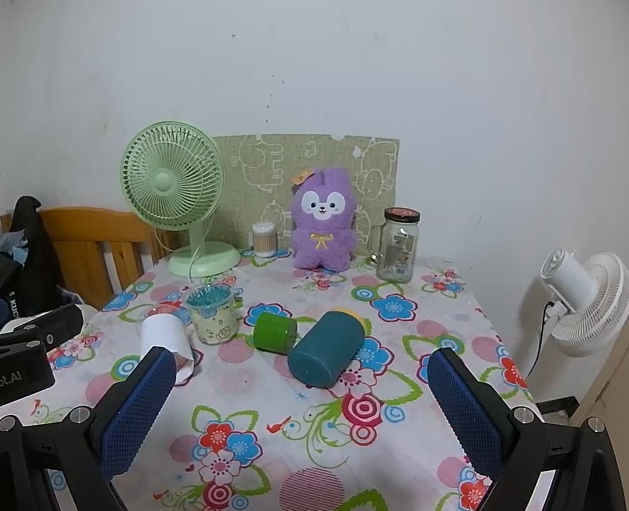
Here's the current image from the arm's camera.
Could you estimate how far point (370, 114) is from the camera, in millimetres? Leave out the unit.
622
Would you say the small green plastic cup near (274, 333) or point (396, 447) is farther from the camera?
small green plastic cup near (274, 333)
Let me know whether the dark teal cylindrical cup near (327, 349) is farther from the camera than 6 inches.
Yep
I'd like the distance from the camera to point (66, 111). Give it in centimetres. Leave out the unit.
63.4
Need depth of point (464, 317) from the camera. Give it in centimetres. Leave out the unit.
48.1
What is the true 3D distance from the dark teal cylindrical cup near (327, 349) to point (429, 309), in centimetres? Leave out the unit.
25.4
